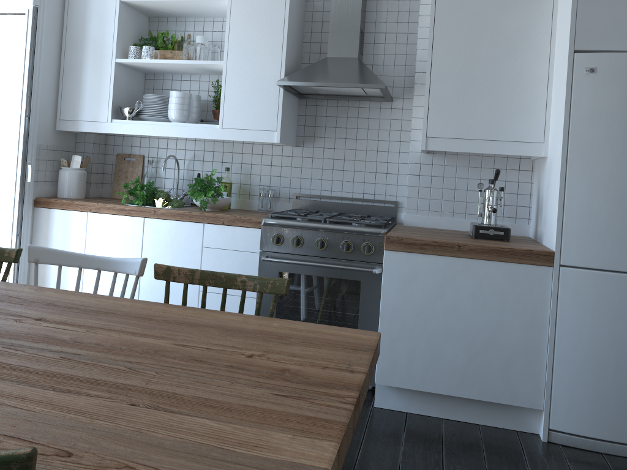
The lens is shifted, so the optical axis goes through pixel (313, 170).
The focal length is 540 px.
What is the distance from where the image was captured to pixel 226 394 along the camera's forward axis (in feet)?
3.48

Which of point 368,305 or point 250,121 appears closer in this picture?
point 368,305

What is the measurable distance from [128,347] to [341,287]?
5.69 feet

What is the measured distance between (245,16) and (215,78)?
0.61 meters

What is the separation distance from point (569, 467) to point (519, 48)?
198 cm

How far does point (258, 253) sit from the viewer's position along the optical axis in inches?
125

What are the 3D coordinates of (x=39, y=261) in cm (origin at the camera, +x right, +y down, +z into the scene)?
(-95, 32, 188)

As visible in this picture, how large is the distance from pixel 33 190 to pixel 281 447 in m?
3.17

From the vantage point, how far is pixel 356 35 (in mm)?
3376

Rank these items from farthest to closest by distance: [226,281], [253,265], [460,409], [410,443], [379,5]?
[379,5], [253,265], [460,409], [410,443], [226,281]

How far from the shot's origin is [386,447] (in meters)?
2.33

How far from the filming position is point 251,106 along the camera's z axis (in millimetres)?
3328

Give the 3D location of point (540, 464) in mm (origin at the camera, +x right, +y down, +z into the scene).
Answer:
(961, 1240, 2278)

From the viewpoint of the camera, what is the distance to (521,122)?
9.31 ft

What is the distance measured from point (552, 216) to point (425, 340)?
2.80 feet

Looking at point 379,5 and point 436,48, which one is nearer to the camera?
point 436,48

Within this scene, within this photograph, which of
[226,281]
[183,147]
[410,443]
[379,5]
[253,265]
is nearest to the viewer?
[226,281]

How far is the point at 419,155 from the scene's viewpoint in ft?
10.9

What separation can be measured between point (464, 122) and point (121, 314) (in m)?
2.03

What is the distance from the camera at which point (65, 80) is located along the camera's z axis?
3.63 metres

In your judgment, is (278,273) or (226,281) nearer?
(226,281)

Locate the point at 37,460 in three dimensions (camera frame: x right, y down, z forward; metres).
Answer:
(-0.40, 0.42, 0.78)

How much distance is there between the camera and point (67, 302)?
164 centimetres
